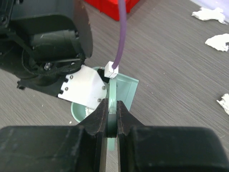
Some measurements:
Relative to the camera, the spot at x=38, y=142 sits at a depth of 32 mm.
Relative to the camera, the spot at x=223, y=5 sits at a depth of 430 mm.
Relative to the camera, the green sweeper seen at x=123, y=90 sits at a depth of 331 mm.
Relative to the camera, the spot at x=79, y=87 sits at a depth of 210 mm.
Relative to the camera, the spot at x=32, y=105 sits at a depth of 331 mm.
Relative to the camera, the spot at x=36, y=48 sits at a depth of 132 mm.
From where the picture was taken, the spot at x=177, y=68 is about 364 mm away.
